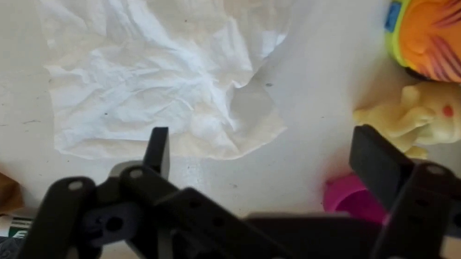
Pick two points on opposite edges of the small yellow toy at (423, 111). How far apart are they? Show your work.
Actual size ≈ 5.2 cm
Edges: (411, 85), (439, 143)
Apparent size = √((439 - 411)² + (143 - 85)²) = 64 px
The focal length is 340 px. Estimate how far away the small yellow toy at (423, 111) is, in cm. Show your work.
Distance = focal length · actual size / apparent size = 340 · 5.2 / 64 = 27.6 cm
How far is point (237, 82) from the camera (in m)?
0.289
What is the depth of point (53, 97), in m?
0.275
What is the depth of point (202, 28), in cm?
26.1
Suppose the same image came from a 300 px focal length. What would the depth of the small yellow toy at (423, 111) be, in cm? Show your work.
Distance = focal length · actual size / apparent size = 300 · 5.2 / 64 = 24.4 cm
